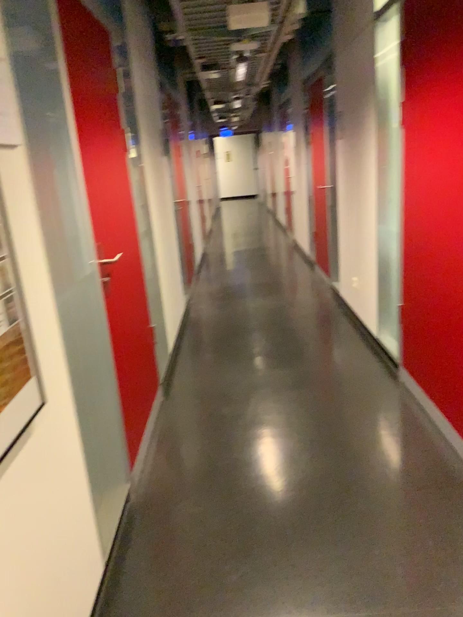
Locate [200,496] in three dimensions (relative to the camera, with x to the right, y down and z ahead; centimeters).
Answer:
(-13, 85, 223)

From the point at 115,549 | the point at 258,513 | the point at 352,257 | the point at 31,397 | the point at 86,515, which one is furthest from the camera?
the point at 352,257

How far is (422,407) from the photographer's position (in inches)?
109

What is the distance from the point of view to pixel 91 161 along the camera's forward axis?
79.2 inches

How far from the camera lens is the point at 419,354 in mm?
2900

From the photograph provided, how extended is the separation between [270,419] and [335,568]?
111cm

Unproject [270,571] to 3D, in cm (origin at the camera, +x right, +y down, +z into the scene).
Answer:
(14, 95, 180)

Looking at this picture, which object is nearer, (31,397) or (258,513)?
(31,397)

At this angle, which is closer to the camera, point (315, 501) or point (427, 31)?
point (315, 501)

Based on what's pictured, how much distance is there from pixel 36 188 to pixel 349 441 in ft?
6.27

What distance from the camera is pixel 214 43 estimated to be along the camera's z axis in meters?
4.51

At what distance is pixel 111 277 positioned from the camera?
2.14 metres

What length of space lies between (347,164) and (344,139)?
21 cm

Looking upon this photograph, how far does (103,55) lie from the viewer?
227 cm

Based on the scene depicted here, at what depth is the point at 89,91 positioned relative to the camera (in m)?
2.00

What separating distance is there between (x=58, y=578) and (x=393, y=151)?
2795 millimetres

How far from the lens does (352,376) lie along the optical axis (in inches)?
129

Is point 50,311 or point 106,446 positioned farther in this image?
point 106,446

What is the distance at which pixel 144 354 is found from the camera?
109 inches

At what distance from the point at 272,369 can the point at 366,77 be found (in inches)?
83.1

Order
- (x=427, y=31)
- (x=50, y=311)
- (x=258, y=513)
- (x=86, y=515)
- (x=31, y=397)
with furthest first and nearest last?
1. (x=427, y=31)
2. (x=258, y=513)
3. (x=86, y=515)
4. (x=50, y=311)
5. (x=31, y=397)

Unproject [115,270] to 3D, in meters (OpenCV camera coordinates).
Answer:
(-0.49, -0.14, 2.19)

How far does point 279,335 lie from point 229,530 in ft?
7.33
